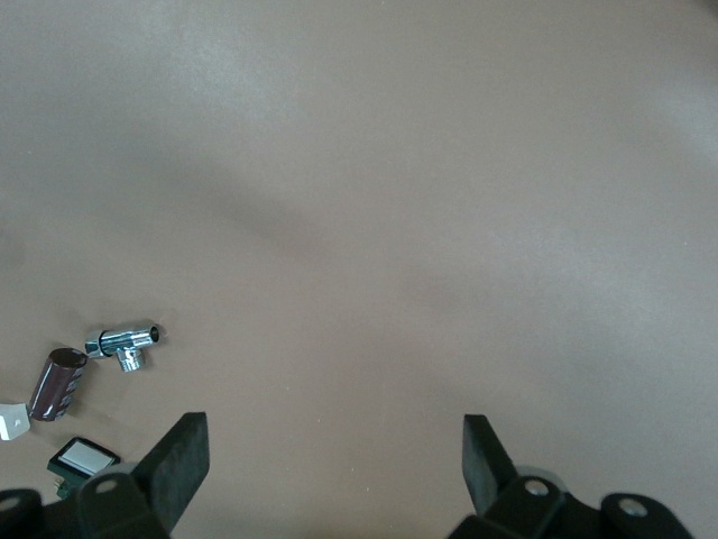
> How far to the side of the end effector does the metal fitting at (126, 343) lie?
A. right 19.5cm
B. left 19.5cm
B. left 19.5cm
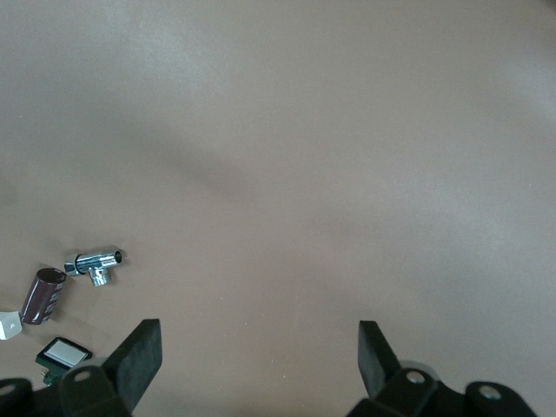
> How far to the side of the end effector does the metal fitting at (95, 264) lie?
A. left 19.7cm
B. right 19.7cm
A. left 19.7cm
